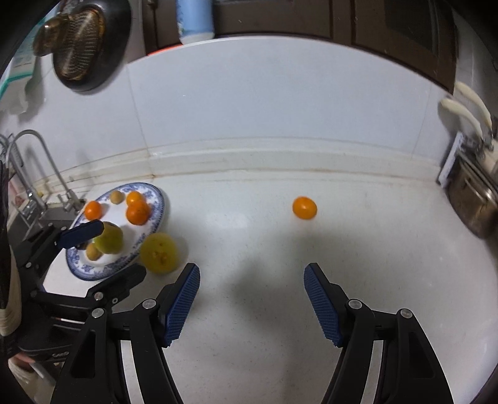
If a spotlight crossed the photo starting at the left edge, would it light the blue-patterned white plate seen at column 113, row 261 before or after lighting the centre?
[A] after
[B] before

[B]

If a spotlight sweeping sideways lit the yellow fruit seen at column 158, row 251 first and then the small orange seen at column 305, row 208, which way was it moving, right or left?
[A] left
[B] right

[B]

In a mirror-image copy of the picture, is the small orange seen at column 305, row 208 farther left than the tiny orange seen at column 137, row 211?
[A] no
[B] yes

[B]

